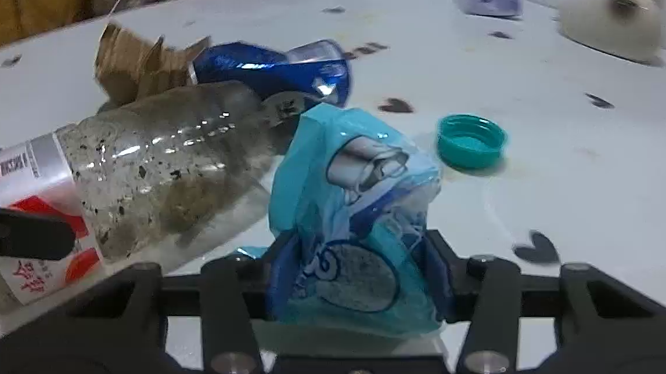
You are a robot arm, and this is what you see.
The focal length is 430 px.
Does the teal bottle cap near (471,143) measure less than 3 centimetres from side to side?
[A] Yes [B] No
B

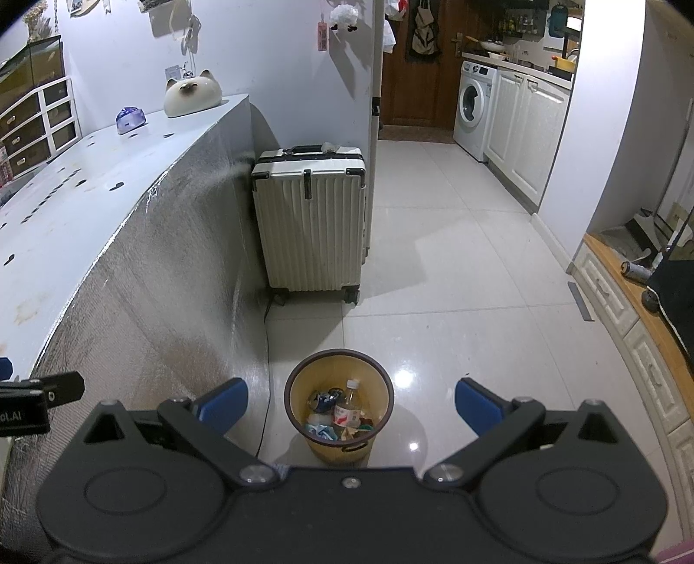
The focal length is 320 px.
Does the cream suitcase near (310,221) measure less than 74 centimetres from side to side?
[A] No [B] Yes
B

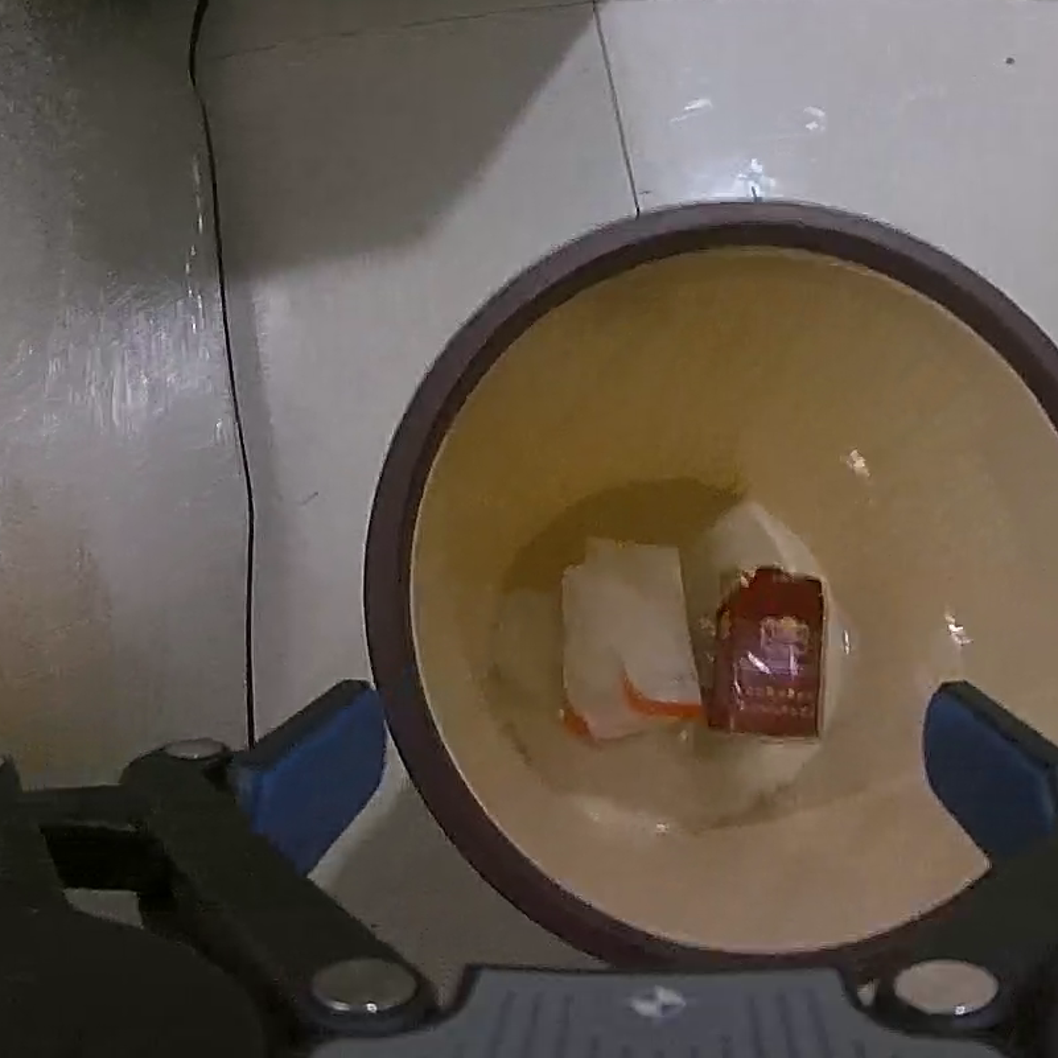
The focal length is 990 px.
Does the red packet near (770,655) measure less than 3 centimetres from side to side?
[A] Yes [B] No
B

